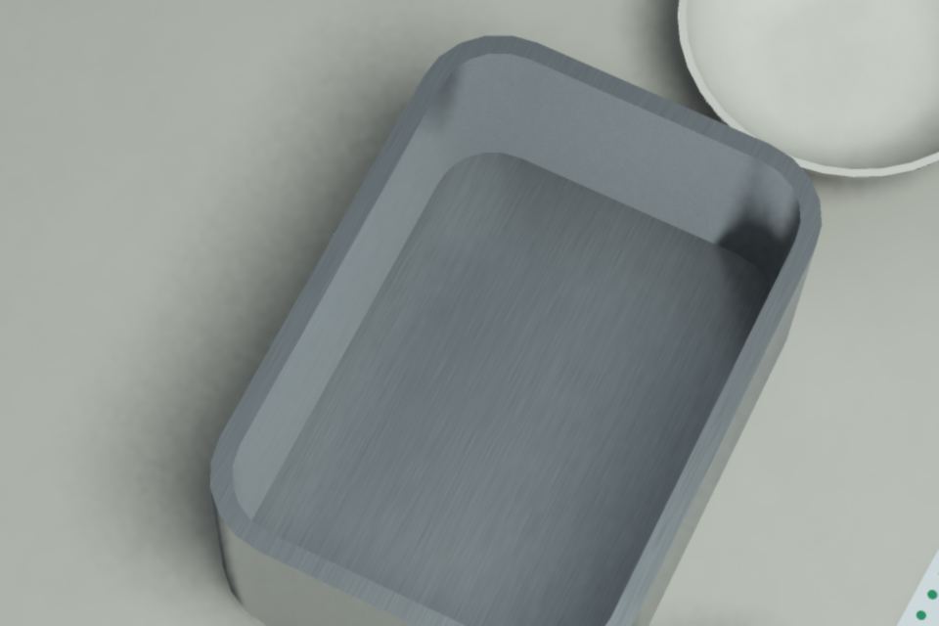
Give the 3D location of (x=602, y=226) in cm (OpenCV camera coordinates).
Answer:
(4.9, -3.2, 106.8)

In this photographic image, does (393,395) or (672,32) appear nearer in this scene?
(393,395)

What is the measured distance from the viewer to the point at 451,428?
3.390ft

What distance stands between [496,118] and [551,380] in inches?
3.86

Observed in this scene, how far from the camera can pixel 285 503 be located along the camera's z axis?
1.020 metres

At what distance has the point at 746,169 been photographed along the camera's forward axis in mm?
1006

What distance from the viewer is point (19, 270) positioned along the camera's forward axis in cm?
105.8

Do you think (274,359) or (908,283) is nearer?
(274,359)

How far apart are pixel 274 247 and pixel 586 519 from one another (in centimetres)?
15.5

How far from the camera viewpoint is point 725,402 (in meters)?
0.959

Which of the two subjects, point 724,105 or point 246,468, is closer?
point 246,468

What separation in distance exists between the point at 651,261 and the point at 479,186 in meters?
0.070

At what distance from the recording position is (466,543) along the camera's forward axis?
1.016 m

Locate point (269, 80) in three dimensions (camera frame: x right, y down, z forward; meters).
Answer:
(-0.076, -0.088, 1.093)

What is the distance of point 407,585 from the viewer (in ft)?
3.310

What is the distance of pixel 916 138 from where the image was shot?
42.45 inches

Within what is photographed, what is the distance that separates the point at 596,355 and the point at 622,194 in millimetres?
63
